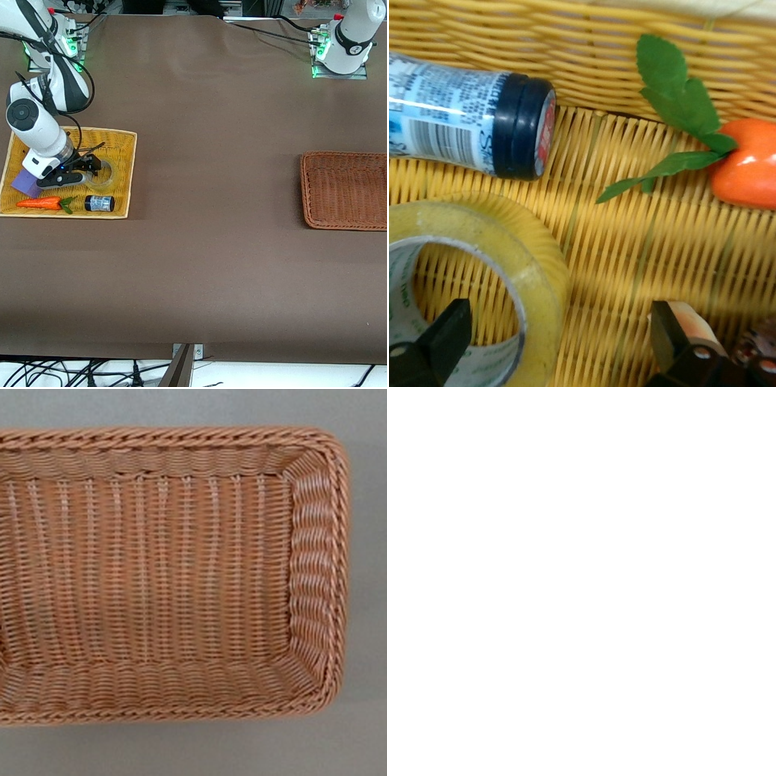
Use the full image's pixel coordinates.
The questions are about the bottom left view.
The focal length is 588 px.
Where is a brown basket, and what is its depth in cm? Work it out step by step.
Pixel: (138, 438)
Edge pixels: (131, 428), (138, 719)
Apparent size = √((138 − 131)² + (719 − 428)²) = 291 px
Real size ≈ 23.8 cm
Depth = focal length × real size ÷ apparent size = 588 × 23.8 ÷ 291 = 48.1 cm
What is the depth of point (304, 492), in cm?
51.5
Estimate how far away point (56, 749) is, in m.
0.572
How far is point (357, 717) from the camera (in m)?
0.582
